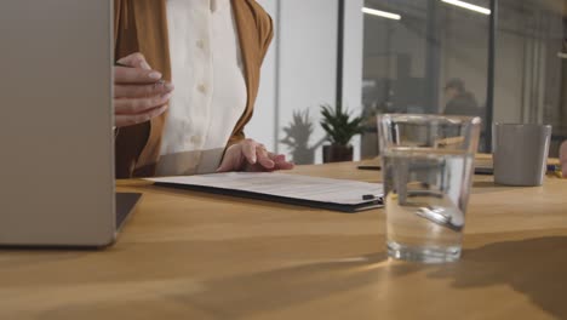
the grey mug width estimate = 8.5 centimetres
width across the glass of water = 7.5 centimetres
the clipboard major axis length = 28.0 centimetres
